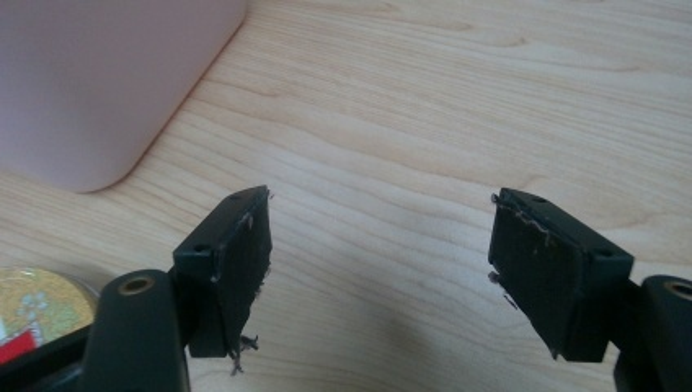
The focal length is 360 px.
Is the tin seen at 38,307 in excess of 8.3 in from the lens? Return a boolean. false
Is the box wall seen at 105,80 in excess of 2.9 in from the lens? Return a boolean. true
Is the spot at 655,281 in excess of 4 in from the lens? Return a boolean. false
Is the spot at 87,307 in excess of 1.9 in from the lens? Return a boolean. true
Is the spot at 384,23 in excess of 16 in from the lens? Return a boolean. false
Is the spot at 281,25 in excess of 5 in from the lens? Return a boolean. true
